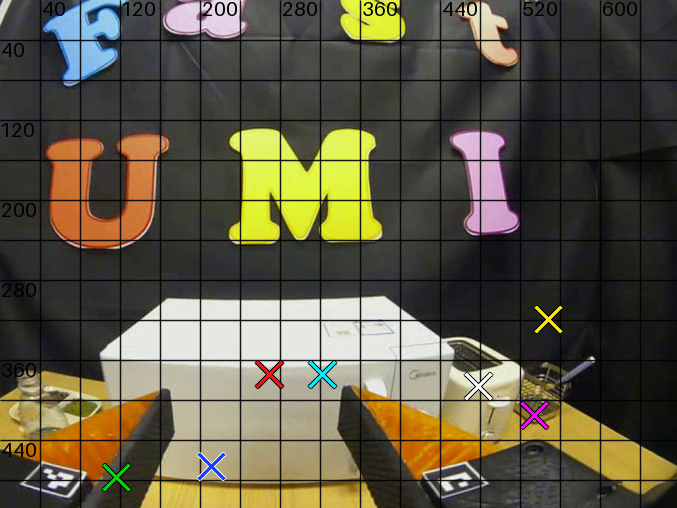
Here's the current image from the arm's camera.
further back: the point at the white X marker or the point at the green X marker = The point at the white X marker
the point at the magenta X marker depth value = 53cm
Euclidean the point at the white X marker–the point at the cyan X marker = 23cm
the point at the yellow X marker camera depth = 88cm
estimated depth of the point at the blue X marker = 36cm
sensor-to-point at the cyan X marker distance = 36cm
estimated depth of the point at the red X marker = 35cm
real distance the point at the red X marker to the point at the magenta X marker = 50cm
